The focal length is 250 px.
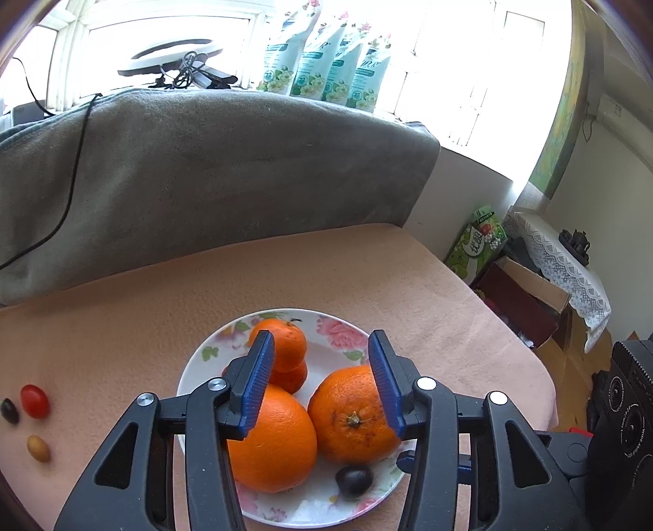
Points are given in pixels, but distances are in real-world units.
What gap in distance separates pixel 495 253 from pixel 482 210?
0.14 m

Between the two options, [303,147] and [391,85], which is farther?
[391,85]

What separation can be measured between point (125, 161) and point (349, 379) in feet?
0.81

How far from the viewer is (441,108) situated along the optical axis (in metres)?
1.31

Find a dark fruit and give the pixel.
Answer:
(9, 411)

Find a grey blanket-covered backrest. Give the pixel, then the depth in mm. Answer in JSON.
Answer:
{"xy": [203, 170], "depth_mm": 202}

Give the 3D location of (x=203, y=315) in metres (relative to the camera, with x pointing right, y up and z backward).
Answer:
(-0.117, -0.043, -0.226)

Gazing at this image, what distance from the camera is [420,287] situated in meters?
0.34

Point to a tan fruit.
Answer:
(39, 447)

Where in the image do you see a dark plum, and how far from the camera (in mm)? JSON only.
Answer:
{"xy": [355, 480], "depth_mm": 120}

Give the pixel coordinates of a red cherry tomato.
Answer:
(35, 400)

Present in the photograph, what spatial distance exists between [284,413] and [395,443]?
0.242ft

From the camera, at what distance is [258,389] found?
3.43 inches

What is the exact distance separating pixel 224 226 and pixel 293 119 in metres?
0.14

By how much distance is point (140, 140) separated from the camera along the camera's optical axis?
0.15m

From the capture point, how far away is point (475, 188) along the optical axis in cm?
57.3

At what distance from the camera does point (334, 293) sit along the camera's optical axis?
29.2 cm

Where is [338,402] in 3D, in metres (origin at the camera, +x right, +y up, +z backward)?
(0.010, -0.081, -0.141)

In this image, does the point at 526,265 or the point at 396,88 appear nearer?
the point at 526,265

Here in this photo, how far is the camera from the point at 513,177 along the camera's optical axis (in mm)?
722

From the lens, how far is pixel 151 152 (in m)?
0.16

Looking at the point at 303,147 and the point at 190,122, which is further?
the point at 303,147

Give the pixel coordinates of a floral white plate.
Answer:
(309, 511)
